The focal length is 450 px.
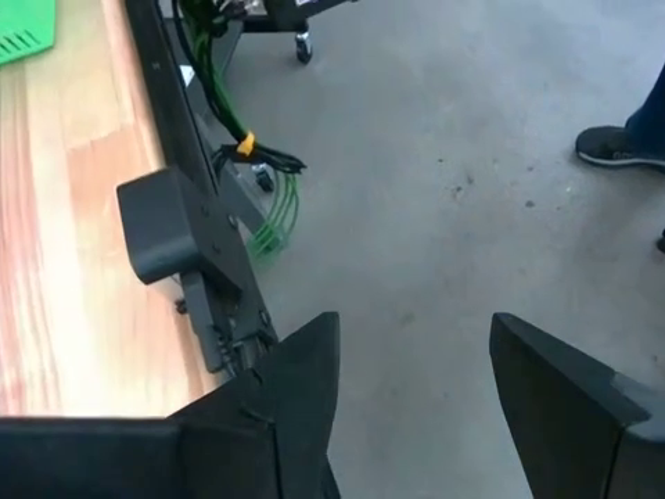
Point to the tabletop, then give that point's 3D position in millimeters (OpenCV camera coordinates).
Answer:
(20, 264), at (-168, 8, 255)

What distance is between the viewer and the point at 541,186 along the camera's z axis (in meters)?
1.170

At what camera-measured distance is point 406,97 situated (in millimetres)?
1398

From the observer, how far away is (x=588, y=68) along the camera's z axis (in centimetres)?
131.9

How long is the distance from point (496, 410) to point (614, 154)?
0.732 meters

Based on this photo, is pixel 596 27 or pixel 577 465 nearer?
pixel 577 465

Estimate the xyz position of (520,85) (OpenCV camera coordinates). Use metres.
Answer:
(0.579, -0.506, 1.337)

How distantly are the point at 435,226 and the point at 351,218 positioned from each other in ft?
0.760

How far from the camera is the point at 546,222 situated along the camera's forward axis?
1120 mm

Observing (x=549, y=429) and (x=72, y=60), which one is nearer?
(x=549, y=429)

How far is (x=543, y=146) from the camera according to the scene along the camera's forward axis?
1224 mm

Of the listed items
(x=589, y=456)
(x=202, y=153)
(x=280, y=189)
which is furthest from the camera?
(x=280, y=189)

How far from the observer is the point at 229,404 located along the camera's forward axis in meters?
0.064

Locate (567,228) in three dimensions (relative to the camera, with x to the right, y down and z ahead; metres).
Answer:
(0.603, -0.055, 1.103)

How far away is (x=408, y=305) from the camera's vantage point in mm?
1096

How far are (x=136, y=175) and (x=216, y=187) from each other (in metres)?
0.047

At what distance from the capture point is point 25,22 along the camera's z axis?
310 millimetres

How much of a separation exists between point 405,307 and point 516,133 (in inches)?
24.26
